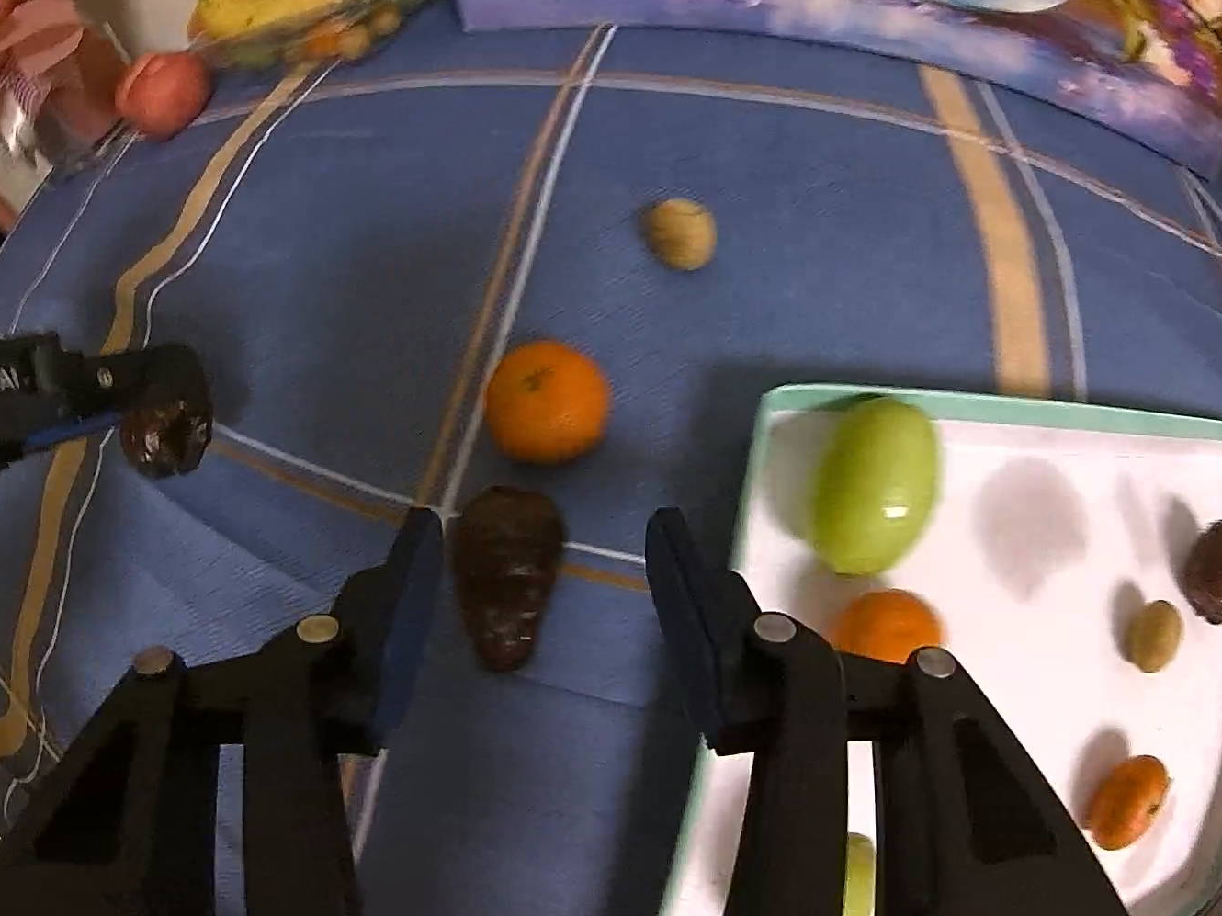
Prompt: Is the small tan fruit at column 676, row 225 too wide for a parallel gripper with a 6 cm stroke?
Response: no

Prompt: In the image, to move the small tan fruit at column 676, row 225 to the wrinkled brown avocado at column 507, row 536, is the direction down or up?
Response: down

